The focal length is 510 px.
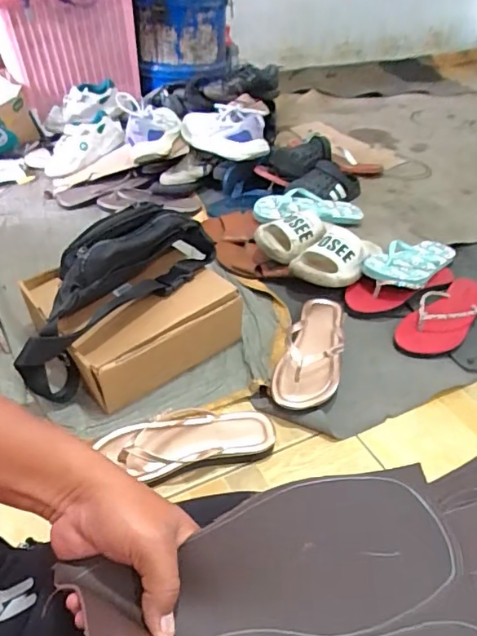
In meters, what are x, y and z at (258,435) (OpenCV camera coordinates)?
(0.026, 0.158, 0.681)

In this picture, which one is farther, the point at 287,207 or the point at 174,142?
the point at 174,142

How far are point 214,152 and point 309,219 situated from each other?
393mm

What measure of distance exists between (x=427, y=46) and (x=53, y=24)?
5.330ft

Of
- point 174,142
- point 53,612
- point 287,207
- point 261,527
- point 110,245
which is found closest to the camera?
point 261,527

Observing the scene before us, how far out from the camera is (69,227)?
118.3cm

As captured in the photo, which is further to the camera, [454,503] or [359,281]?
[359,281]

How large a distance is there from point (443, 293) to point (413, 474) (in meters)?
0.631

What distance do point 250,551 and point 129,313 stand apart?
1.627 ft

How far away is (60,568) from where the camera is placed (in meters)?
0.334

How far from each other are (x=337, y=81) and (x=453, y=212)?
1.165 m

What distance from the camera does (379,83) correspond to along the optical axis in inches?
84.55

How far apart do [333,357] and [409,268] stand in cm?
29.2

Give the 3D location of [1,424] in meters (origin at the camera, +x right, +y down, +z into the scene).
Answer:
(-0.163, 0.073, 0.345)

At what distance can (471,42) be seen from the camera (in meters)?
2.315

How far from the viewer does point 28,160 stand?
143.0 centimetres

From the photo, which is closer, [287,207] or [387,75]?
[287,207]

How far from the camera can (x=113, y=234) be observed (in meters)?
0.804

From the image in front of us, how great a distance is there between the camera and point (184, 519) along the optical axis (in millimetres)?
329

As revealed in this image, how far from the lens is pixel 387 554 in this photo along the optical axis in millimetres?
333

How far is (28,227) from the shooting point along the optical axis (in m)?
1.177

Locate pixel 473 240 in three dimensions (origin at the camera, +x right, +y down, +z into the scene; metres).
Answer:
(0.522, -0.171, 1.135)

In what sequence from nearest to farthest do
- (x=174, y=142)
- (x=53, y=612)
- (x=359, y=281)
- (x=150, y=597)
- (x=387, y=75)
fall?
1. (x=150, y=597)
2. (x=53, y=612)
3. (x=359, y=281)
4. (x=174, y=142)
5. (x=387, y=75)
